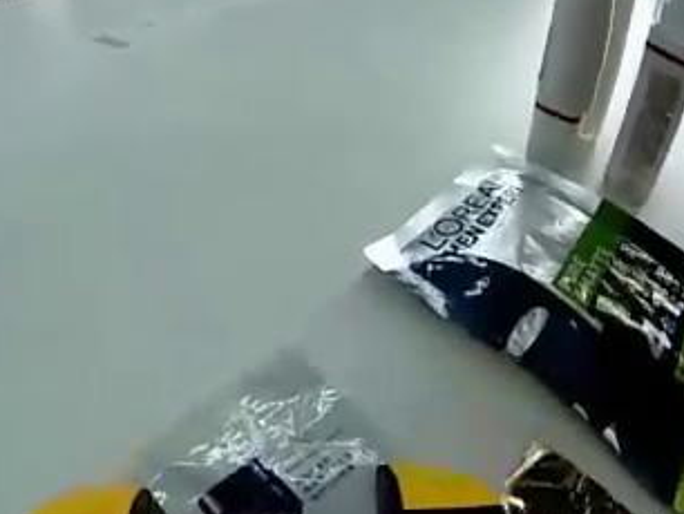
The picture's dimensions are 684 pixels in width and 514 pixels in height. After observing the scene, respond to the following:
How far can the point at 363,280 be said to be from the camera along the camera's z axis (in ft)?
0.581

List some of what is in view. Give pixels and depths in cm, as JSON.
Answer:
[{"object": "small silver sachet", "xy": [260, 479], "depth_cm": 12.3}, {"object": "dark packet", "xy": [573, 309], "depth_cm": 16.5}, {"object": "white bench", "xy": [36, 170], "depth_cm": 22.2}]

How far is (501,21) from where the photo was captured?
0.407 meters

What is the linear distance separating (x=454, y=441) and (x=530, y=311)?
5.8cm

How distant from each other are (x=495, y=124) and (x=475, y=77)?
0.063 m

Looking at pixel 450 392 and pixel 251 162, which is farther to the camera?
pixel 251 162

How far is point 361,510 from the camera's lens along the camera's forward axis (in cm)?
11.9

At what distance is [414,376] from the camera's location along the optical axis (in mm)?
150

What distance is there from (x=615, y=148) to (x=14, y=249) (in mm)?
302

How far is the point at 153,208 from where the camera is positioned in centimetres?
20.1

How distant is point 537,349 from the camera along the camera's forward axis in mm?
154

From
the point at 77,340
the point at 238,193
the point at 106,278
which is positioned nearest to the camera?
the point at 77,340

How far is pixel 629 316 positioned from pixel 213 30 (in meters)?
0.372

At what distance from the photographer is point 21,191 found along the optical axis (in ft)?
0.689

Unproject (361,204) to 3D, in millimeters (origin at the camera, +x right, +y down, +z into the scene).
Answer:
(9, -23, 207)

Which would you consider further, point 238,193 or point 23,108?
point 23,108

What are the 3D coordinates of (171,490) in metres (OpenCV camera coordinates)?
(-0.047, 0.068, 0.118)

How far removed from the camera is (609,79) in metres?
0.220
